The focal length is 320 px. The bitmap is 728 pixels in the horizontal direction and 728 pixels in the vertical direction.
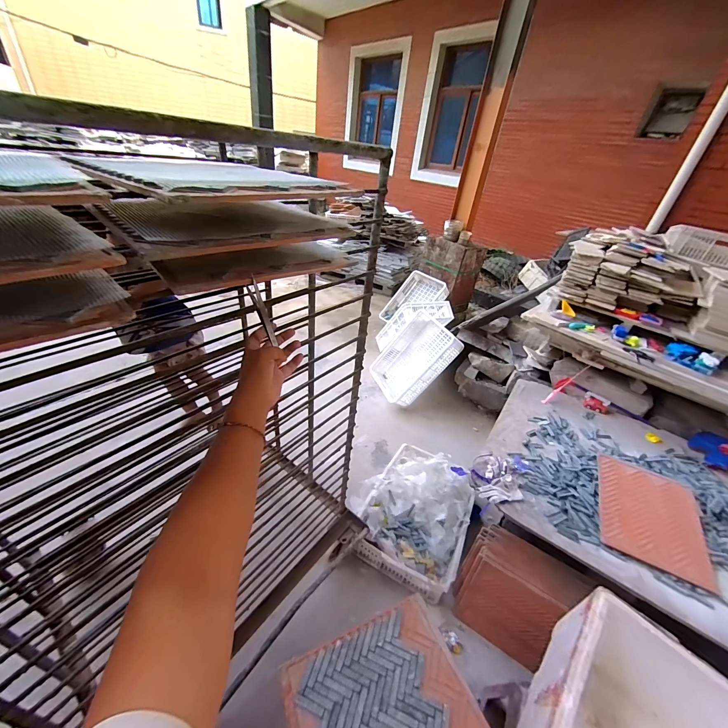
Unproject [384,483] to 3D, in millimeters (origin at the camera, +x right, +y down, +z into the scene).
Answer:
(94, 550, 1460)

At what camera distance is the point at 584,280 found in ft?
4.75

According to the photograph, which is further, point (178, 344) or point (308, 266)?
point (178, 344)

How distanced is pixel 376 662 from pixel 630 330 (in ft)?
5.08

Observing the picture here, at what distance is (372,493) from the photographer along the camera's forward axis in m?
1.44

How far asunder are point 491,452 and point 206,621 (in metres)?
1.20

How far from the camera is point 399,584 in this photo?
1.24 m

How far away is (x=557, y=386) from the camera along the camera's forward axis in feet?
5.43

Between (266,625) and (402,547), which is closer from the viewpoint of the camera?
(266,625)

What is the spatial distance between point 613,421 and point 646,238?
0.88 metres

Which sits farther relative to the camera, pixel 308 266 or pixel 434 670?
pixel 434 670

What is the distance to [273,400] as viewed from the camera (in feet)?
1.44

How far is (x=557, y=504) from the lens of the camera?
1.07 meters

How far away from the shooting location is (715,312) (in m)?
1.25

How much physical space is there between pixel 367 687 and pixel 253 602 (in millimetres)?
496

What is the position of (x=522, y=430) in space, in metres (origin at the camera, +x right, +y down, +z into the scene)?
(0.695, 0.293, 1.385)

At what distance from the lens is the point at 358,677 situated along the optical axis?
67.1 cm

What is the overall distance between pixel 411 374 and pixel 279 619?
4.908 feet

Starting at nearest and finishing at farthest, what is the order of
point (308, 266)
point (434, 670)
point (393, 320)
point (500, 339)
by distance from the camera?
point (308, 266) < point (434, 670) < point (500, 339) < point (393, 320)

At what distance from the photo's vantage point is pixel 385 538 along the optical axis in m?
1.29

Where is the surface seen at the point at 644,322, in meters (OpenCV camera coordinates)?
(1.209, -0.181, 1.367)

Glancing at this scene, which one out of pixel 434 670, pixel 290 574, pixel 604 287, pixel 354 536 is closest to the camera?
pixel 434 670

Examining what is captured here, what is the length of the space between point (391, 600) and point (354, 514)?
32.6cm
